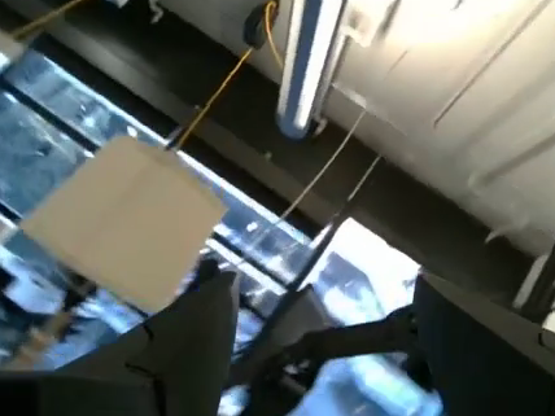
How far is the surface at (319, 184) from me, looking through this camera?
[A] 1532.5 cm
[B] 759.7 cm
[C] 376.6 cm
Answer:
C
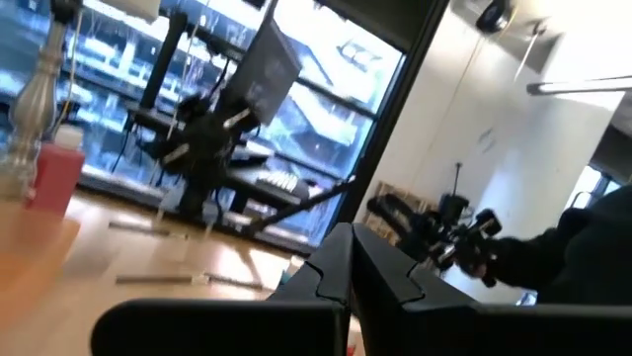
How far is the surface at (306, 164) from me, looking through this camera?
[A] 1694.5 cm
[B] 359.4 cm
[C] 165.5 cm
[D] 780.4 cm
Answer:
B
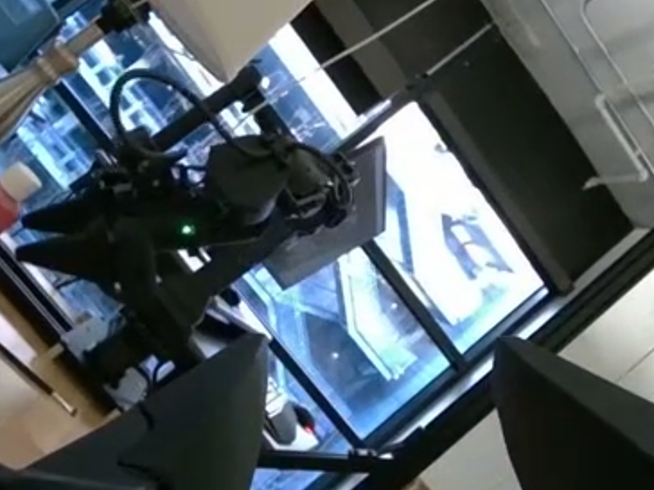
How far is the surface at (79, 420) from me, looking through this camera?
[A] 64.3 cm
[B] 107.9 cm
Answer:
A
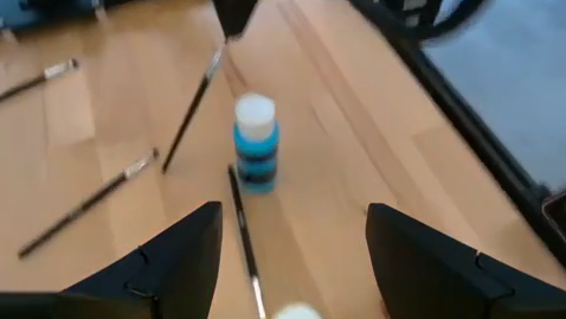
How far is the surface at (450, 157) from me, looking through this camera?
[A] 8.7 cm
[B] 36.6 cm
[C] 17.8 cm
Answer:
B
